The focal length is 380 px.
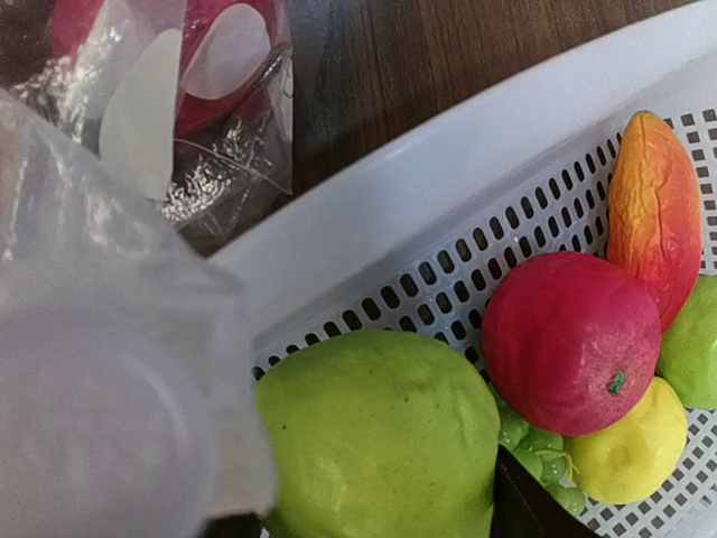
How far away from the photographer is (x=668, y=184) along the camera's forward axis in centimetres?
12.9

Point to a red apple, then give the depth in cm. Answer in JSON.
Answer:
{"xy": [571, 342], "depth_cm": 11.1}

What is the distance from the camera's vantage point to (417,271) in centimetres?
16.1

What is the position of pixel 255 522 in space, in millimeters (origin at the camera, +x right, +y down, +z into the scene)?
(-26, 62, 75)

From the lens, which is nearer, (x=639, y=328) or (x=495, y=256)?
(x=639, y=328)

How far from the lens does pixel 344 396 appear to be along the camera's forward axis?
7.7cm

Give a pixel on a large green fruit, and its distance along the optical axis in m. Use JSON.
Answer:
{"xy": [375, 448], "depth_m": 0.071}

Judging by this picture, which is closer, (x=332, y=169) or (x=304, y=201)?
(x=304, y=201)

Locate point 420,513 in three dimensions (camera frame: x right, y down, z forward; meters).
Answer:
(0.012, 0.051, 0.066)

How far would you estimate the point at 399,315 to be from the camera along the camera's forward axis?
0.16 m

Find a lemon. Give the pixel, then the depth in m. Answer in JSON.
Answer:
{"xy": [627, 454], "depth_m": 0.142}

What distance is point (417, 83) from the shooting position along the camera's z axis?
0.493ft

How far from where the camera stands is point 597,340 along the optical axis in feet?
0.35

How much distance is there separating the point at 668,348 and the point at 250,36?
0.764 feet

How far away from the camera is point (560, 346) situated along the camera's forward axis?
0.369 feet

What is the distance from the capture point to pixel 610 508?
0.555 ft

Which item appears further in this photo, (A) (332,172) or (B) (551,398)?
(A) (332,172)

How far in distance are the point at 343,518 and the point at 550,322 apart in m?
0.09

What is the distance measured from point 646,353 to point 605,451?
7.6 cm
